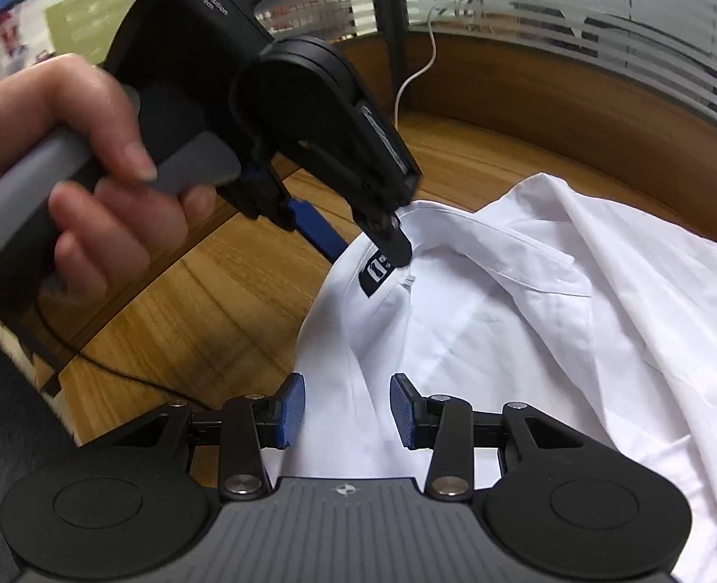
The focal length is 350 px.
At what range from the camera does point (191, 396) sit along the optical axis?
23.1 centimetres

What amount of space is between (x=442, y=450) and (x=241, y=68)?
142 mm

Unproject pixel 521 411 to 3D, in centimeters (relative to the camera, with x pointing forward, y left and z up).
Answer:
(8.4, -4.5, -3.2)

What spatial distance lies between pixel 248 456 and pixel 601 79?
0.469 m

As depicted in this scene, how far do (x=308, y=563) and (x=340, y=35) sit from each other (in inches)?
20.40

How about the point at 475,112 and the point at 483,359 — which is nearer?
the point at 483,359

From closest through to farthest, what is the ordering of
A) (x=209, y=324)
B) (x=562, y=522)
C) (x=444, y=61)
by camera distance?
(x=562, y=522) < (x=209, y=324) < (x=444, y=61)

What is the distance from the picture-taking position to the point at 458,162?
1.192ft

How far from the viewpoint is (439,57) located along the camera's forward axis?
0.397 meters

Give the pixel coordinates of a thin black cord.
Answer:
(140, 380)

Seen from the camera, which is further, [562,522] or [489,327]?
[489,327]

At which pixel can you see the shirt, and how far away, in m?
[522,347], 0.210 m

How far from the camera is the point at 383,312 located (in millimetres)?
233

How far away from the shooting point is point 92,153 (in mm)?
88

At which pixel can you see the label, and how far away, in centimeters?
(377,276), 22.0 centimeters

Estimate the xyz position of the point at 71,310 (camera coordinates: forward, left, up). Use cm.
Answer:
(26.8, 29.3, -1.9)

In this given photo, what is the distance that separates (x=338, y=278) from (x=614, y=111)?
1.273ft

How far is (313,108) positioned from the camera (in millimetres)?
125

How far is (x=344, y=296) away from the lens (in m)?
0.210

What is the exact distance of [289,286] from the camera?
284mm
